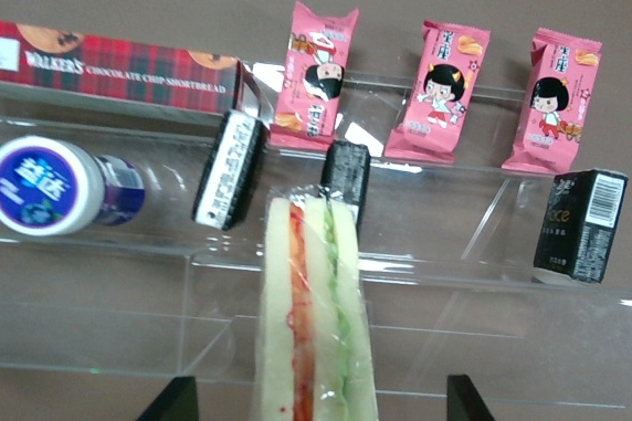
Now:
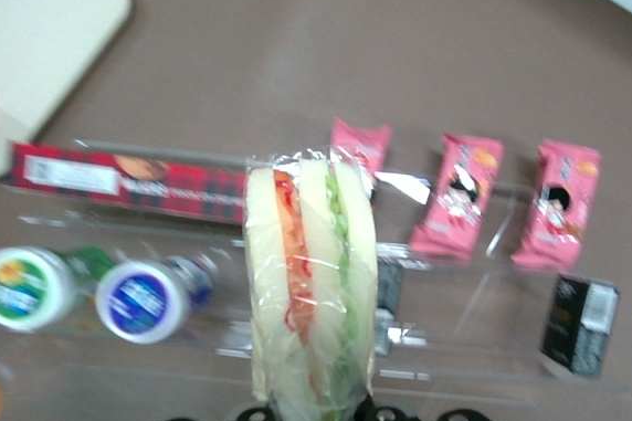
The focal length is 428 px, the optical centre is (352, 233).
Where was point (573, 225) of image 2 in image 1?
[571, 126]
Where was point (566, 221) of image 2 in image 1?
[563, 121]
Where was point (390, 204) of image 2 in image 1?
[363, 108]
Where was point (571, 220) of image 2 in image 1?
[569, 120]
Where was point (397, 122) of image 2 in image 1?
[370, 18]
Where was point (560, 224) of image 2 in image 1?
[556, 125]
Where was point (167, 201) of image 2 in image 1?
[83, 81]
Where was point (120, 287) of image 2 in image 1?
[16, 168]
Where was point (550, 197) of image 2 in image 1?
[546, 94]
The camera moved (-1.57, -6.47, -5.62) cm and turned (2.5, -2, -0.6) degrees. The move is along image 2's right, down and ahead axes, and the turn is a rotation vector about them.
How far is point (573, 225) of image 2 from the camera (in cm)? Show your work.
Same point in image 1: (571, 126)
Lens distortion: small
Corrected for the turn = (571, 126) rotated by (-2.5, 2, 0.6) degrees = (589, 146)
Disparity in y = 146 - 225 = -79 px
Pixels from centre = 146 - 233 = -87 px
Depth = (focal length * move down - pixels from centre * move ahead) / disparity = (428 * (-6.47) - (-87) * (-5.62)) / (-79) = (-2769.16 - 488.94) / (-79) = -3258.1 / (-79) = 41.2 cm
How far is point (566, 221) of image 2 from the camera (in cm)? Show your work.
Same point in image 1: (563, 121)
Lens distortion: small
Corrected for the turn = (563, 121) rotated by (-2.5, 2, 0.6) degrees = (581, 141)
Disparity in y = 141 - 221 = -80 px
Pixels from centre = 141 - 233 = -92 px
Depth = (focal length * move down - pixels from centre * move ahead) / disparity = (428 * (-6.47) - (-92) * (-5.62)) / (-80) = (-2769.16 - 517.04) / (-80) = -3286.2 / (-80) = 41.1 cm
